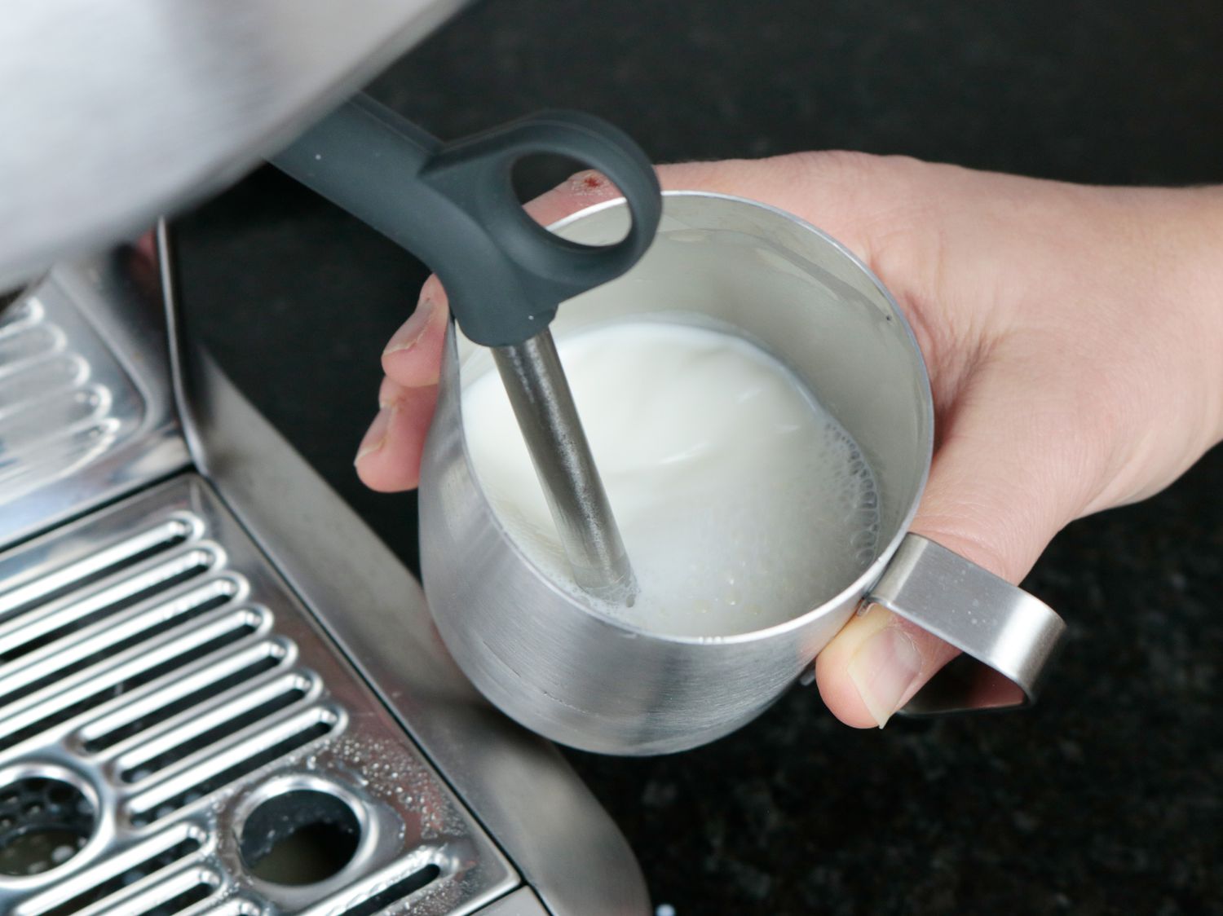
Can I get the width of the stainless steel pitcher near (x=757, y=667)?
101 mm
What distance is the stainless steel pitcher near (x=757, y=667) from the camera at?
345 mm
